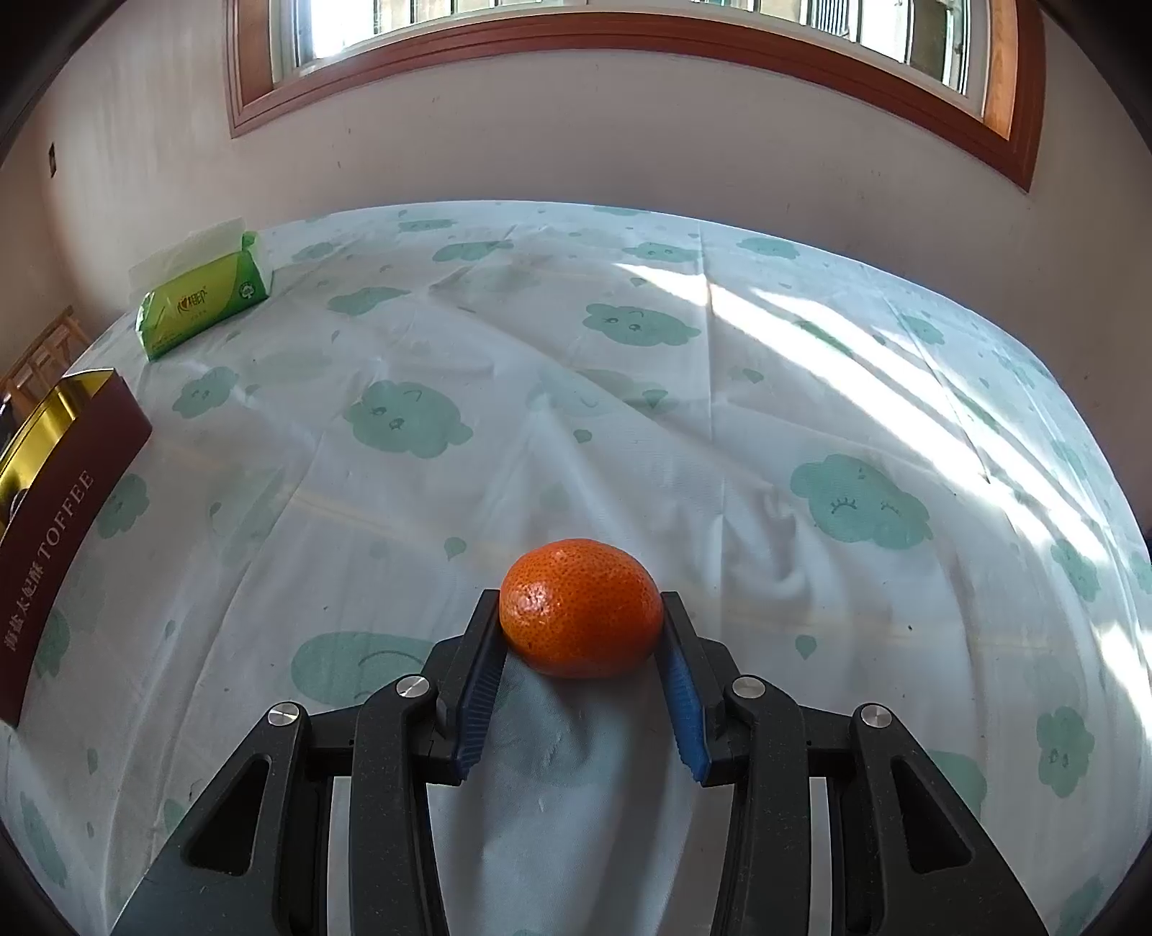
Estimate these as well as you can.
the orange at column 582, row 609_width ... 1.5 in
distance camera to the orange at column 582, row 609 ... 3.7 in
